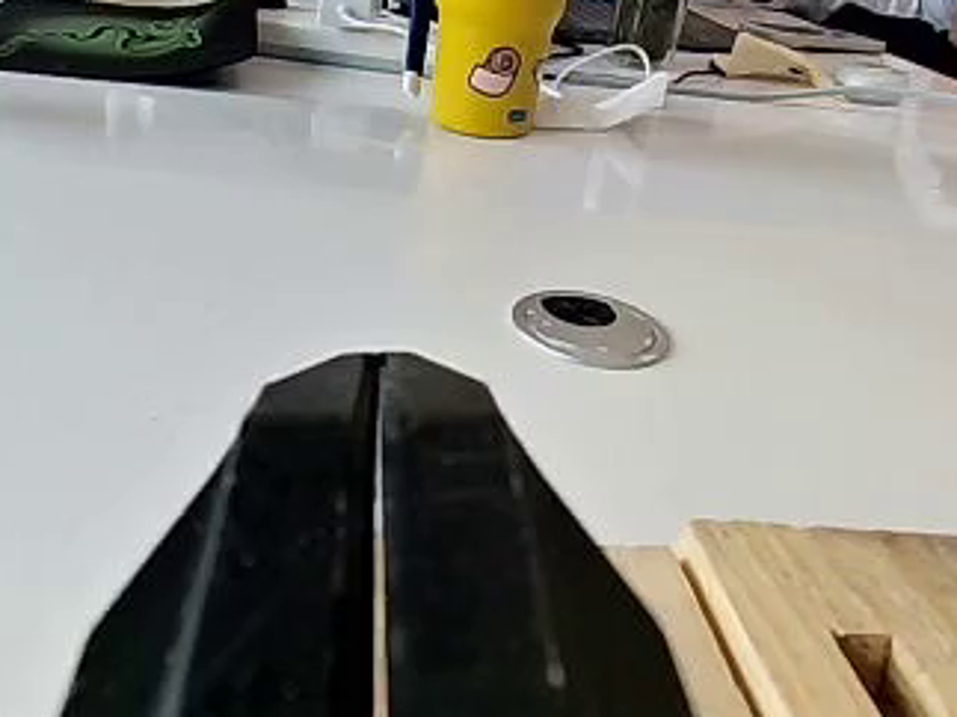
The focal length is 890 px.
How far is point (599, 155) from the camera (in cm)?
55.6
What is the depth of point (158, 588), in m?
0.066
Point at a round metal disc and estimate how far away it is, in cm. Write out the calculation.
Position in the image: (599, 330)
Opposite edges: (512, 312), (671, 347)
Size in the image = sqrt((671 - 512)^2 + (347 - 312)^2) = 163 px
Physical size ≈ 5.9 cm
Depth = focal length * physical size / size in the image = 890 * 5.9 / 163 = 32.2 cm
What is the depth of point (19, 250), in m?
0.351
